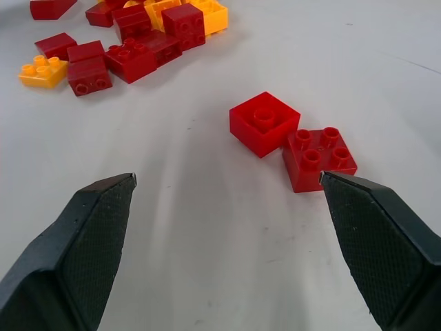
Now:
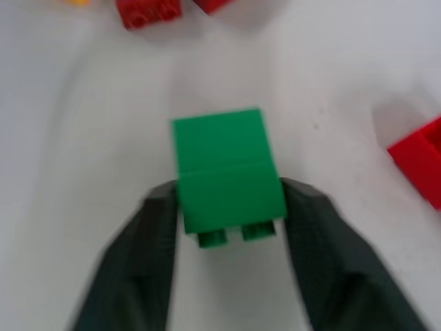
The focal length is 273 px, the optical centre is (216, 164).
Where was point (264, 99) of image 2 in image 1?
[157, 119]
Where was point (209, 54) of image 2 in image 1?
[125, 102]
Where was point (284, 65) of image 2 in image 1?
[171, 102]
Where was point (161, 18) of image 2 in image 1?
[97, 87]
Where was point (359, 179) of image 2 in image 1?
[215, 152]
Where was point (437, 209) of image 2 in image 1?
[266, 161]
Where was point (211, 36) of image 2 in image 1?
[128, 93]
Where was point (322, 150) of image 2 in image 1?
[191, 140]
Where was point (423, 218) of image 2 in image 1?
[258, 168]
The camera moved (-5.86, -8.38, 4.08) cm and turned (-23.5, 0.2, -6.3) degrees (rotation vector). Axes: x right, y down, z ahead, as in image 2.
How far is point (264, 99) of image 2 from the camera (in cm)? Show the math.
Same point in image 1: (157, 119)
Lens distortion: small
With the camera's turn undone = (157, 119) rotated by (23.5, -0.2, 6.3) degrees = (158, -20)
Parallax in y = -20 - 99 = -119 px
Pixels from centre = -20 - 164 = -184 px
Depth = (focal length × move down - pixels from centre × move ahead) / parallax = (273 × (-8.38) - (-184) × 4.08) / (-119) = (-2287.74 - (-750.72)) / (-119) = -1537.02 / (-119) = 12.9 cm
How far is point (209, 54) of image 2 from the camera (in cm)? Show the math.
Same point in image 1: (125, 102)
Lens distortion: small
With the camera's turn undone = (125, 102) rotated by (23.5, -0.2, 6.3) degrees = (120, -50)
Parallax in y = -50 - 54 = -104 px
Pixels from centre = -50 - 164 = -214 px
Depth = (focal length × move down - pixels from centre × move ahead) / parallax = (273 × (-8.38) - (-214) × 4.08) / (-104) = (-2287.74 - (-873.12)) / (-104) = -1414.62 / (-104) = 13.6 cm
